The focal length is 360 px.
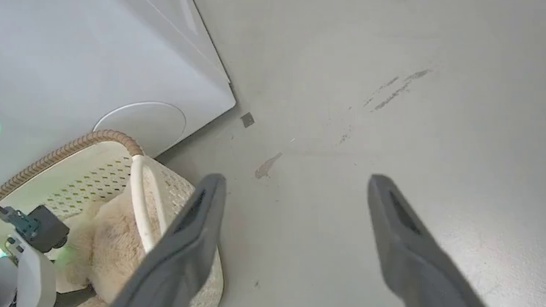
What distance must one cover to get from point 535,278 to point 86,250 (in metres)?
0.484

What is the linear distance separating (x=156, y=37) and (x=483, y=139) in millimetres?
373

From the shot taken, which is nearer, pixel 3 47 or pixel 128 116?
pixel 3 47

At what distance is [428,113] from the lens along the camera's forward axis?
17.57 inches

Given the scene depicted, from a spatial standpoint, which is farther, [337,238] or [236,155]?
[236,155]

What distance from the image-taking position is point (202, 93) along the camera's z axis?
46.9 centimetres

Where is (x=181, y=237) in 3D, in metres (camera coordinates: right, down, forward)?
(-0.023, 0.021, 0.091)

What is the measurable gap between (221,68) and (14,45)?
0.907 ft

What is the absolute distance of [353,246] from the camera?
41.8 cm

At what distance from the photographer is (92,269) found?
40.7cm

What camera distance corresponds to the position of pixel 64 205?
1.636ft

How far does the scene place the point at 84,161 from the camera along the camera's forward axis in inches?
17.83

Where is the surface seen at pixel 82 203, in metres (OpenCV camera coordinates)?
(-0.265, 0.069, 0.507)

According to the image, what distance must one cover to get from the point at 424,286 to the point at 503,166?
1.237 feet

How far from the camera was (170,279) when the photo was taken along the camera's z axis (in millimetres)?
80

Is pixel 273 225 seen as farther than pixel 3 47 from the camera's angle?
Yes

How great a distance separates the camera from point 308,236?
44.5 cm

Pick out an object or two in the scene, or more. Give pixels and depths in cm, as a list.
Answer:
- white washing machine (39, 13): 32.4 cm
- basket (53, 156): 44.3 cm
